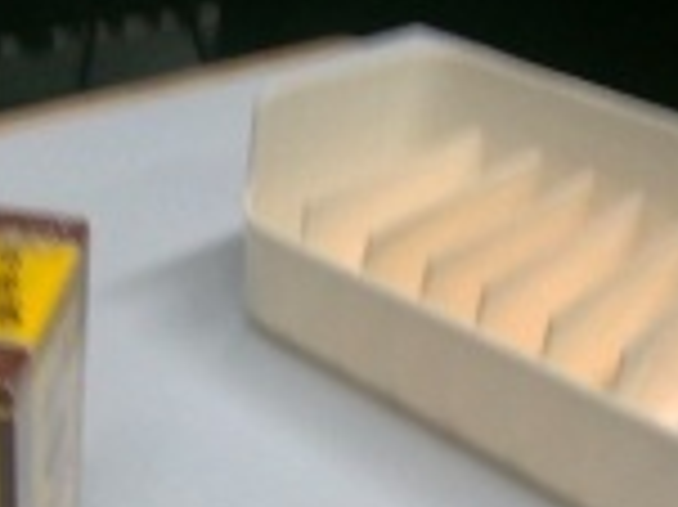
<question>How much farther than the point at (92, 491) is the tray at pixel (617, 298) from the camera? [cm]</question>
<answer>5.3 centimeters</answer>
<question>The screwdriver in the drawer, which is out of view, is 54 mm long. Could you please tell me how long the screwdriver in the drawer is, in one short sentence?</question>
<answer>The screwdriver in the drawer is 54 mm long.</answer>
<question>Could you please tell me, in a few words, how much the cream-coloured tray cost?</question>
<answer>Sorry, I can't tell its price.</answer>
<question>I want to know how far the point at (563, 473) is from the camera. [cm]</question>
<answer>31.4 centimeters</answer>
<question>What is the direct line distance between the point at (563, 473) and the point at (172, 307)? [cm]</question>
<answer>17.6 centimeters</answer>
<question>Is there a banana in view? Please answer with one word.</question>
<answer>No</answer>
<question>What distance is the point at (226, 190) from the camera at? [cm]</question>
<answer>51.5 centimeters</answer>
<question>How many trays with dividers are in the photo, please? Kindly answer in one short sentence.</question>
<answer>There is one tray with dividers.</answer>
